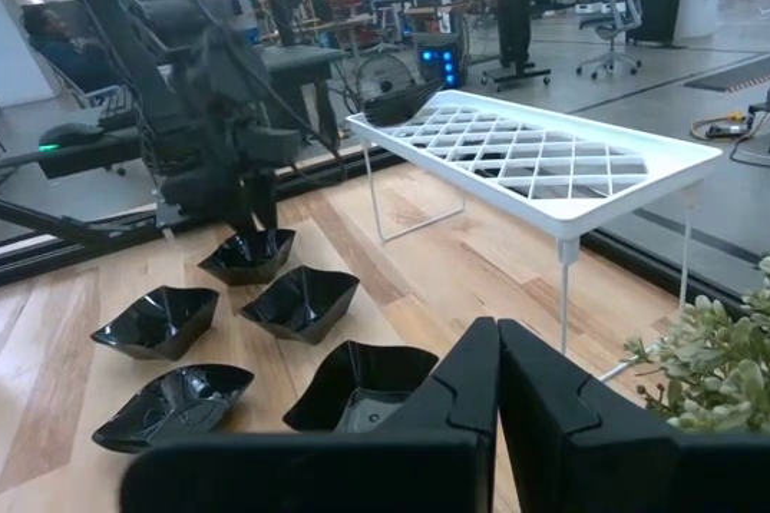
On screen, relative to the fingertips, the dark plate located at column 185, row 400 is lower.
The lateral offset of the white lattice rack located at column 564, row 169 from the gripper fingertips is 3 inches right.
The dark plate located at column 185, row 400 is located 13 inches from the end effector's fingertips.
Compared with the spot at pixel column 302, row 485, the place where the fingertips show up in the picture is higher.
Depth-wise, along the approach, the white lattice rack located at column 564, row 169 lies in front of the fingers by 9 inches.
